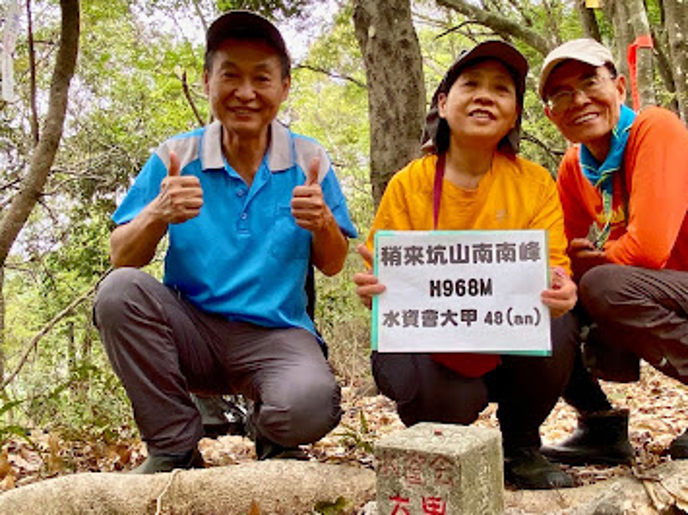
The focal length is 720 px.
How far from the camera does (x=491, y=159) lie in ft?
9.08

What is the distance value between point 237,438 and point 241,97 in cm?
202

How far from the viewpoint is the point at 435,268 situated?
8.36 ft

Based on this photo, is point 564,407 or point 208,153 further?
point 564,407

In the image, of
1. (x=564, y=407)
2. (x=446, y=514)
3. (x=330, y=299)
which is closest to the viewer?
(x=446, y=514)

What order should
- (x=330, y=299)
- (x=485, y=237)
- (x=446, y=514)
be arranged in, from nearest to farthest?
(x=446, y=514), (x=485, y=237), (x=330, y=299)

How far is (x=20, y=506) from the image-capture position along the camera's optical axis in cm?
230

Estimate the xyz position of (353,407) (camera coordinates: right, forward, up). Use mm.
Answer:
(71, 4873, -1014)

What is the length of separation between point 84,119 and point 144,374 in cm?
860

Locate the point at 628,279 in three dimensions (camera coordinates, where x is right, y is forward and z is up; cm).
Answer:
(105, 259, -8)

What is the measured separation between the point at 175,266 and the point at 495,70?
4.81 ft

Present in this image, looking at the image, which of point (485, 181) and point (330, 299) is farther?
point (330, 299)

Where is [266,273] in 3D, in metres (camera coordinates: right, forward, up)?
(-0.31, 2.90, -0.06)

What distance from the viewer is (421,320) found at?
255 cm

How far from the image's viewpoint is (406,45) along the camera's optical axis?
423cm

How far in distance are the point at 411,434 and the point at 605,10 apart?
6958 mm

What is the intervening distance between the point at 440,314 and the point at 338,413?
24.5 inches

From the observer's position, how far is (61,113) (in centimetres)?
421

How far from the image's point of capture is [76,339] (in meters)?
11.3

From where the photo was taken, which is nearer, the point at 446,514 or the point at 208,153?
the point at 446,514

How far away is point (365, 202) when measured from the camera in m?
14.6

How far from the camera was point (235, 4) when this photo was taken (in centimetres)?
759

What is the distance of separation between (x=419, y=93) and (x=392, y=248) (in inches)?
77.3
